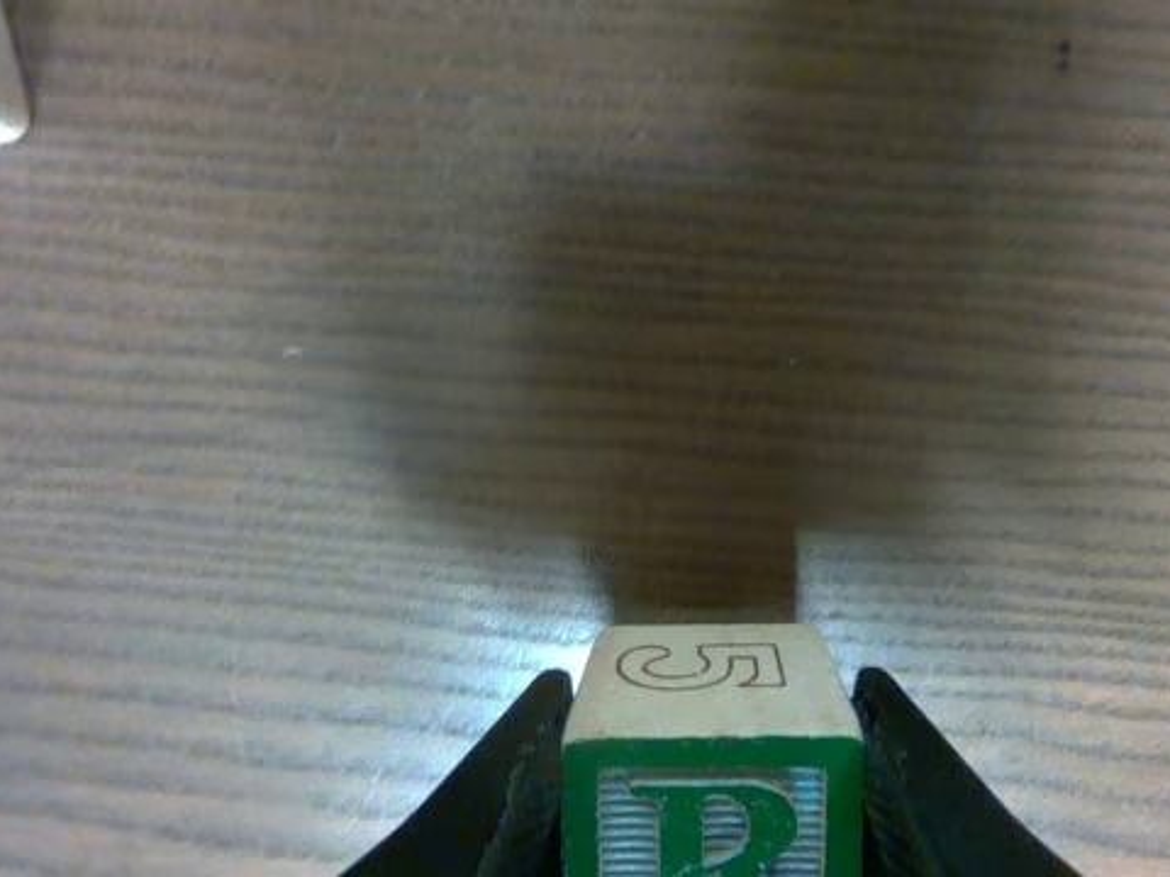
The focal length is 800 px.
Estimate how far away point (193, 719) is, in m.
0.124
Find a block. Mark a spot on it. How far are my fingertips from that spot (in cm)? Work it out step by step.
Where the fingertips would meet: pixel (689, 719), depth ≈ 9.5 cm
Block: pixel (710, 739), depth ≈ 7.4 cm
Forward = object depth - fingertip depth = 7.4 - 9.5 = -2.1 cm
Right of the fingertips ≈ 0.2 cm
Down from the fingertips ≈ -0.6 cm
Straight-line distance = √(forward² + right² + down²) = √((-2.1)² + 0.2² + (-0.6)²) = 2.2 cm
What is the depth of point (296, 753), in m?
0.125
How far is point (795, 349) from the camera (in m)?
0.116
